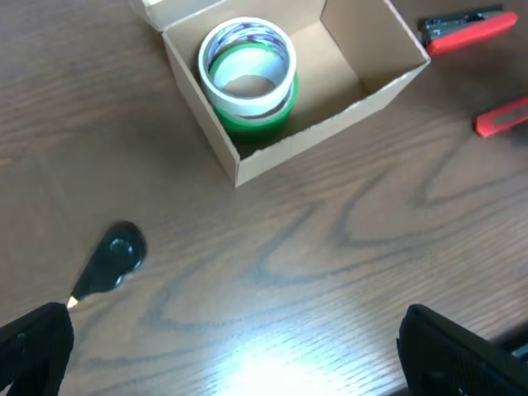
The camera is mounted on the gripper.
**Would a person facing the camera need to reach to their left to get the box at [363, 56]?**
yes

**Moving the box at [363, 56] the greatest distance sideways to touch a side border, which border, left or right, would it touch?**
left

